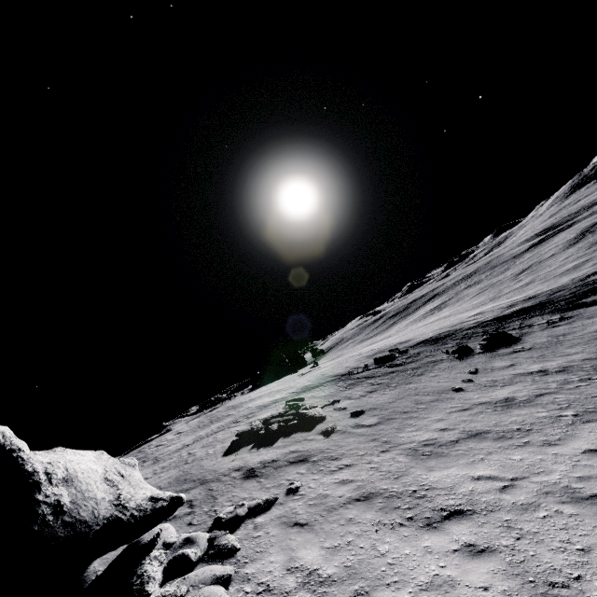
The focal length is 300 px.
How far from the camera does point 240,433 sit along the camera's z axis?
52.4 ft

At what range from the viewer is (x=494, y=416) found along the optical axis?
10367 mm

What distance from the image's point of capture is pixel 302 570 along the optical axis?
18.7 ft

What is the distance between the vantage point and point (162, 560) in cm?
683

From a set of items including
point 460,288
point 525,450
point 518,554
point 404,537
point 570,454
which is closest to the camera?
point 518,554

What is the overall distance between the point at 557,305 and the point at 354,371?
17037 mm

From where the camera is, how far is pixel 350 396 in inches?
733

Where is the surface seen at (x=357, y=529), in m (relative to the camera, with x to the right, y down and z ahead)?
(1.28, 4.99, 6.45)

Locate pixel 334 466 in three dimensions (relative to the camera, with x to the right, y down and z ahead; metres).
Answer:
(1.20, 5.61, 9.95)

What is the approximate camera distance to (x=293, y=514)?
7758 mm

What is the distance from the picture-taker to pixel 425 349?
83.8ft

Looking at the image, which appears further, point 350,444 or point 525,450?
point 350,444

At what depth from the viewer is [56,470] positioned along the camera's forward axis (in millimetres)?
7047

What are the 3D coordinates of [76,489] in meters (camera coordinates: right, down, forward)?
(-5.30, 4.55, 7.12)

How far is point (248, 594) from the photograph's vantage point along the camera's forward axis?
5492 millimetres

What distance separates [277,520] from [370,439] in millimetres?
5046

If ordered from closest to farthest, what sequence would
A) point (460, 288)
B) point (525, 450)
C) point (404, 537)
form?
point (404, 537)
point (525, 450)
point (460, 288)

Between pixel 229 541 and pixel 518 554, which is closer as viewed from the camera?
pixel 518 554

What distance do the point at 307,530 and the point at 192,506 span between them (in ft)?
16.9

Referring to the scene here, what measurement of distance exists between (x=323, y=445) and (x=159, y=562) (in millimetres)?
6894

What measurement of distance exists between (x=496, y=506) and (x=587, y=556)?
1622 mm

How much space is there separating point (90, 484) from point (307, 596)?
591 cm
